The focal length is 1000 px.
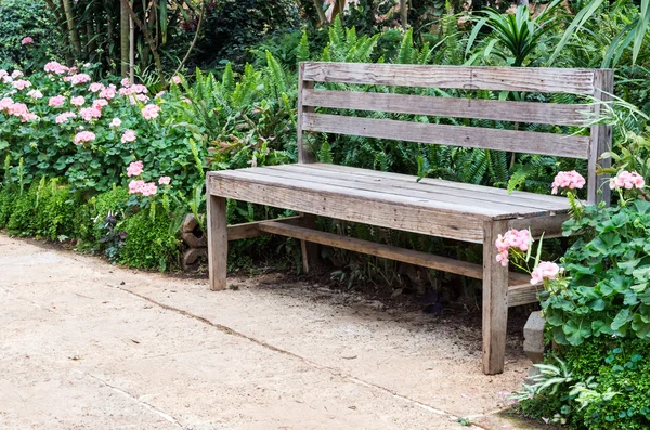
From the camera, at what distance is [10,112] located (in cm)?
668

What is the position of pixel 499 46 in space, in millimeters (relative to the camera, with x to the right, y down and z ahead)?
(900, -870, 5121)

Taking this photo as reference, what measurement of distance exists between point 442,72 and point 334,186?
720 mm

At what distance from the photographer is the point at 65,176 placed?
6.46m

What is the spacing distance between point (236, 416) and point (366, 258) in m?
1.99

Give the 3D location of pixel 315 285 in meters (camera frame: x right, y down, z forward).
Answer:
(-0.05, 0.38, 5.30)

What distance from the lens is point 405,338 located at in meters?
4.27

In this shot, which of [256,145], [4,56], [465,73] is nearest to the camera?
[465,73]

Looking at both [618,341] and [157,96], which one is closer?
[618,341]

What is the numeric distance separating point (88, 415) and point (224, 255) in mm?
1896

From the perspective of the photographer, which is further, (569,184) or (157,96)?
(157,96)

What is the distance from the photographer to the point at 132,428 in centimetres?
321

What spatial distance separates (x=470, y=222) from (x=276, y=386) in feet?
3.09

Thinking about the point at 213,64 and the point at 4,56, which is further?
the point at 4,56

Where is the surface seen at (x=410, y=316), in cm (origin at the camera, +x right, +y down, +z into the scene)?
(40, 48, 464)

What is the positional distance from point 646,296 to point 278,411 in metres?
1.25

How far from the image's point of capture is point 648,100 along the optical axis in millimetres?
4383

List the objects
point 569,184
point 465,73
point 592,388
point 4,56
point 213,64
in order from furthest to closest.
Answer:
point 4,56 → point 213,64 → point 465,73 → point 569,184 → point 592,388

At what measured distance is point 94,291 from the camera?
5121mm

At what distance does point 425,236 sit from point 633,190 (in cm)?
143

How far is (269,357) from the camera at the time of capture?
3.97m

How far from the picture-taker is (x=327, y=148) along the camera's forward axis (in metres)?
5.35

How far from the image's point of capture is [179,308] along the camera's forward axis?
189 inches
